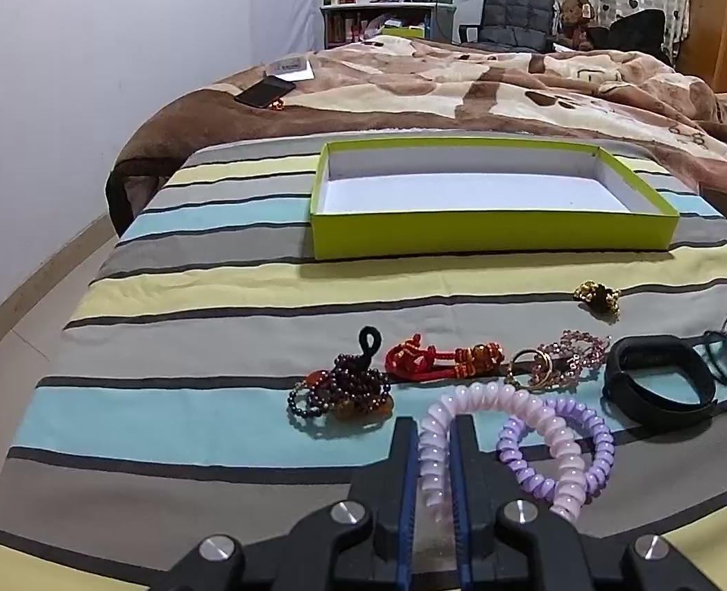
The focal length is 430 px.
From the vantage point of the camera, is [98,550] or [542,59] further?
[542,59]

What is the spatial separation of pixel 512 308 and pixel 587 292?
0.167ft

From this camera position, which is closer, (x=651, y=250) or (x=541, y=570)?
(x=541, y=570)

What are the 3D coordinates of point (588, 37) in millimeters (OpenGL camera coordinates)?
(1186, 1487, -1833)

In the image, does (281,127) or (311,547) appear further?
(281,127)

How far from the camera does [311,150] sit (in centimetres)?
45.9

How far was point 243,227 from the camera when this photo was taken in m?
0.33

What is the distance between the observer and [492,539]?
2.62 inches

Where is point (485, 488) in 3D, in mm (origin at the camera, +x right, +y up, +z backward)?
(25, -41, -81)

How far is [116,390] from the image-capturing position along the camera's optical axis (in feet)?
0.68

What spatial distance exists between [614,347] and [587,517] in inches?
3.68

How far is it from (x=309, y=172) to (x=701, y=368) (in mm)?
371

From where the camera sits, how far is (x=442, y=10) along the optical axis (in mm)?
2174

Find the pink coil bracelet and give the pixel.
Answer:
(478,404)

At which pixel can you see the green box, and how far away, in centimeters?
(492,238), 27.6 centimeters

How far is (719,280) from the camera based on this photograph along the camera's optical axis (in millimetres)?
248

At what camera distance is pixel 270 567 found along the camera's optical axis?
0.06 metres

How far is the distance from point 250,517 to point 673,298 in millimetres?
285

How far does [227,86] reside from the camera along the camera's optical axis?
0.89m
